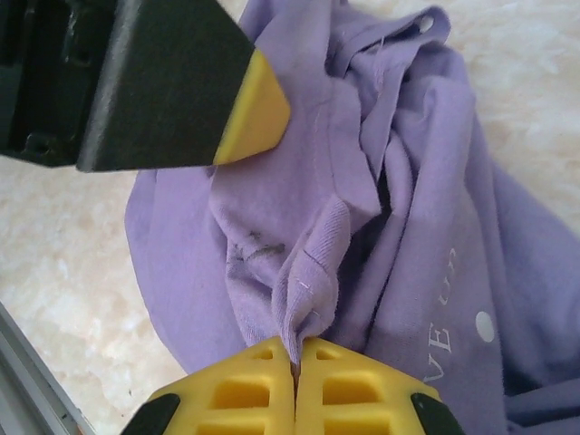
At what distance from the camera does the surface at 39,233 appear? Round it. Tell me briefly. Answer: 35 centimetres from the camera.
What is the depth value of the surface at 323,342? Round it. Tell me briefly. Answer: 9 centimetres.
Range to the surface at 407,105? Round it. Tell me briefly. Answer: Around 16 centimetres.
